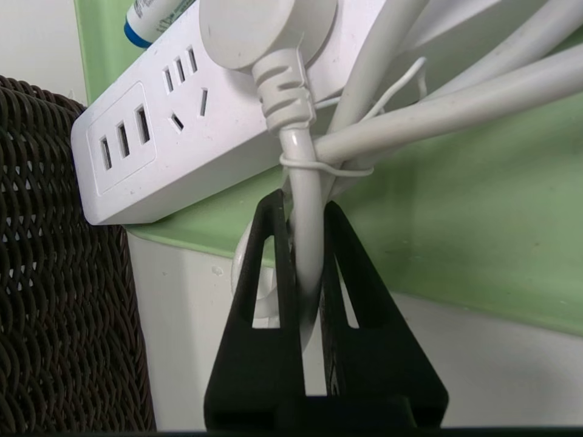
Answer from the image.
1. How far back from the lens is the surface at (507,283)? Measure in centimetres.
approx. 11.1 cm
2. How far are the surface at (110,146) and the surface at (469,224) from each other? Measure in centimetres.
approx. 13.1 cm
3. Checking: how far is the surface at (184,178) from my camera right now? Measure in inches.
approx. 5.1 in
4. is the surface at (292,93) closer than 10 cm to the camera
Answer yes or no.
yes
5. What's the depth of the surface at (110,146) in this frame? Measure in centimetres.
approx. 15.1 cm
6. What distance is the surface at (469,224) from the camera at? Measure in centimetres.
approx. 11.3 cm
